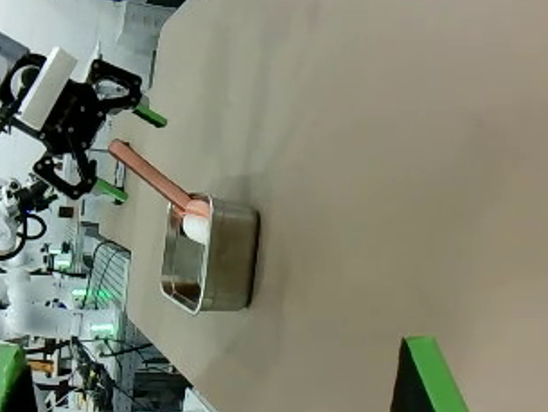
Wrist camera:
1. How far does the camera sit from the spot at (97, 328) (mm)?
About 2194 mm from the camera.
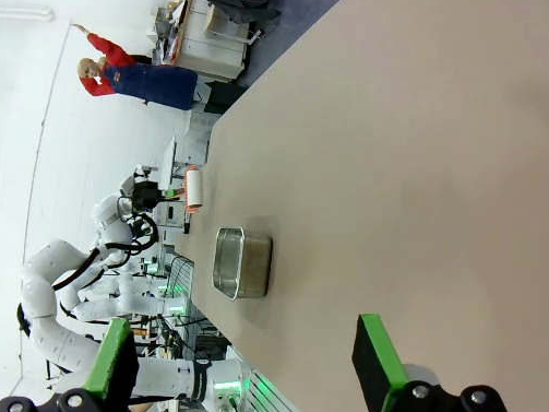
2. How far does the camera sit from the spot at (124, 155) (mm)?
About 4966 mm from the camera.
